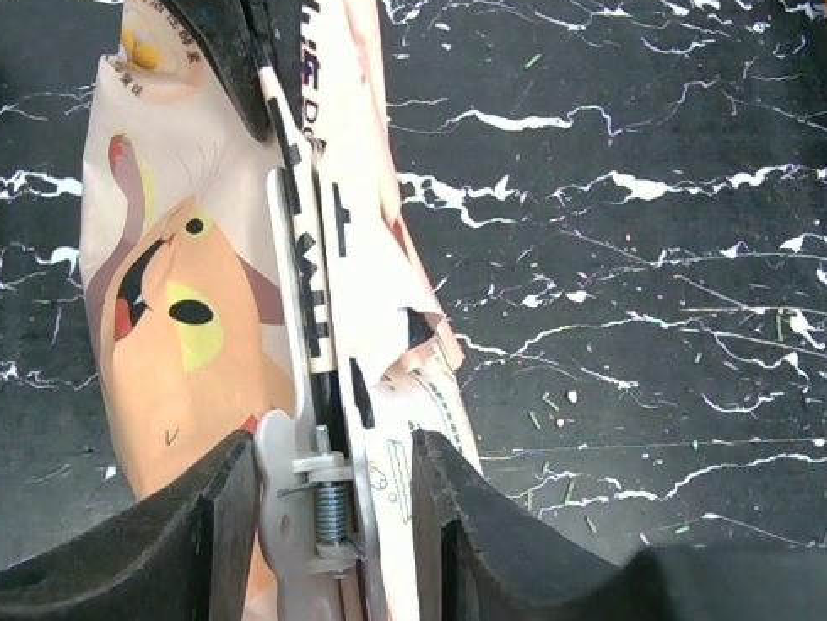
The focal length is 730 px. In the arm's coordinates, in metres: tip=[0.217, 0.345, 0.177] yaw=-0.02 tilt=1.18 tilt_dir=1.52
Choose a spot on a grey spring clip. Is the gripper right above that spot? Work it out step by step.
Grey spring clip: at (304, 488)
Spot straight below the gripper: (331, 449)
Gap right in the image ≈ -0.006 m
Gap up in the image ≈ -0.007 m
Image right, in the arm's axes = (cos(yaw), sin(yaw)) = (cos(-0.02), sin(-0.02)) = (1.000, -0.020)
Image up, in the arm's axes = (-sin(yaw), cos(yaw)) = (0.020, 1.000)
Move = gap right × image right + gap up × image up = -0.006 × (1.000, -0.020) + (-0.007) × (0.020, 1.000) = (-0.006, -0.007) m
Target = tip + move = (0.217, 0.345) + (-0.006, -0.007) = (0.211, 0.338) m
Distance to move = √((-0.006)² + (-0.007)²) = 0.009 m
Lined up (within 0.02 m)? 0.009 < 0.02, so yes
